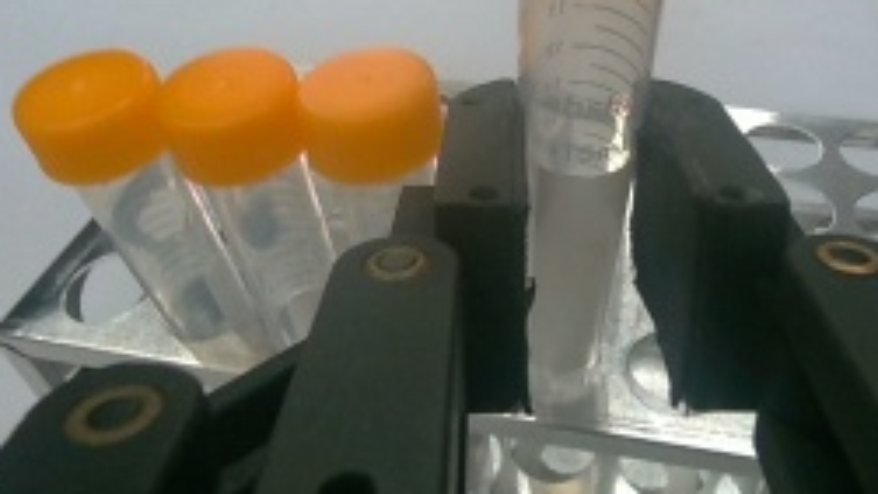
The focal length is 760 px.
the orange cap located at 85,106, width It measures about 1.9 cm.
